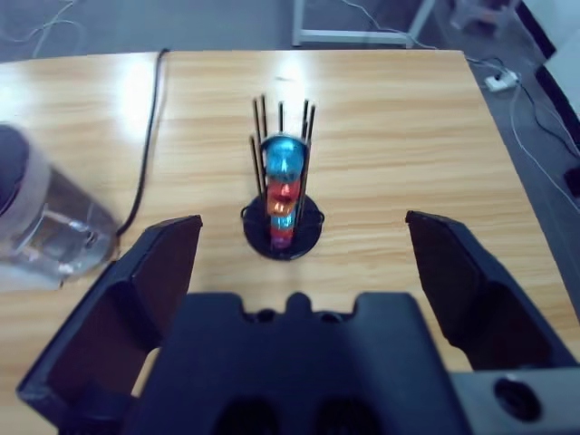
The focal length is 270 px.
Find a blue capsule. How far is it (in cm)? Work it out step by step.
Location: (285, 159)
Endpoints: (283, 181), (286, 138)
Apparent size = sqrt((286 - 283)**2 + (181 - 138)**2) = 43 px
True size ~ 3.0 cm
Distance = focal length * true size / apparent size = 270 * 3.0 / 43 = 18.8 cm
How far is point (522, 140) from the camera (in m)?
1.478
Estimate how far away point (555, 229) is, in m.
1.292
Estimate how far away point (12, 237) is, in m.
0.215
